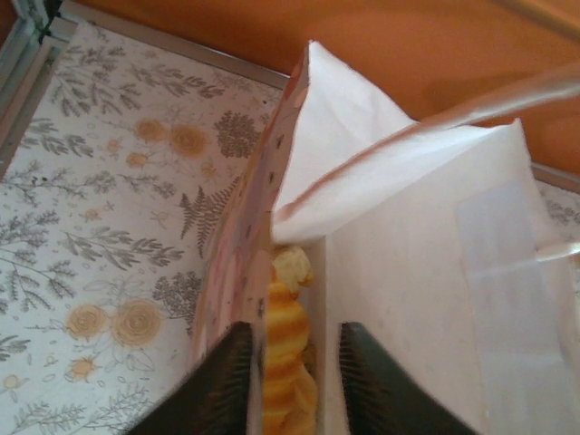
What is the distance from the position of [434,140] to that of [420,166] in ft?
0.111

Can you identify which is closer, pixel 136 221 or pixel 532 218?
pixel 532 218

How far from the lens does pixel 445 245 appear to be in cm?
19.5

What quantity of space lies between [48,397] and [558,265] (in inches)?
14.02

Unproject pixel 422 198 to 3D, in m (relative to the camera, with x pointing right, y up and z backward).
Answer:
(0.078, 0.011, -0.208)

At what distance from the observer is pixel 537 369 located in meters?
0.147

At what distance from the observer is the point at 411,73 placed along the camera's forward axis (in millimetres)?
469

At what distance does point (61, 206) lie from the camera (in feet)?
1.076

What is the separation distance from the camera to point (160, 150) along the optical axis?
1.236 feet

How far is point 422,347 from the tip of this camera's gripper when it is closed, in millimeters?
138

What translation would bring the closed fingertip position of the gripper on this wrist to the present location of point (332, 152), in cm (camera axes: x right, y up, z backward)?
(1.7, 6.2, -6.7)

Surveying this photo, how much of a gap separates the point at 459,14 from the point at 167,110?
1.117 ft

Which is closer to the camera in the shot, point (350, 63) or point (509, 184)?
point (509, 184)

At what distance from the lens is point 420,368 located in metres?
0.203

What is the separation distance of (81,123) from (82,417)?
27.2cm

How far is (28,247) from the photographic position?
0.308 meters

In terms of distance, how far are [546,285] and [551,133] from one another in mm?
521

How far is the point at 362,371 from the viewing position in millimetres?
67

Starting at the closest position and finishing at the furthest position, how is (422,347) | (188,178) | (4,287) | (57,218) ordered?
(422,347) → (4,287) → (57,218) → (188,178)

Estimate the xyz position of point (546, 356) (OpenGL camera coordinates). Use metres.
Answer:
(0.105, -0.058, -0.144)

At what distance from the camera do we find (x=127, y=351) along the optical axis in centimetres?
30.9

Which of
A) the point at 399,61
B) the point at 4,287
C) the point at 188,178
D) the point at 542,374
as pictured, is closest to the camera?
the point at 542,374

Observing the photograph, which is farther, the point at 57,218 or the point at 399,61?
the point at 399,61

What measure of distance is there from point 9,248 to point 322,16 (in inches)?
15.62

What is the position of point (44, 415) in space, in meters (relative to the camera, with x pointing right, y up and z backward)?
(-0.194, -0.157, -0.277)

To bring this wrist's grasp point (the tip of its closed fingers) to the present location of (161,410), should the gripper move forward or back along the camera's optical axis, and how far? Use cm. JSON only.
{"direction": "back", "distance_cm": 4.2}

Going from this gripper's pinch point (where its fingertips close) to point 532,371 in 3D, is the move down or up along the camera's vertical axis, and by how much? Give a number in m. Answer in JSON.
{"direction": "down", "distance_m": 0.033}
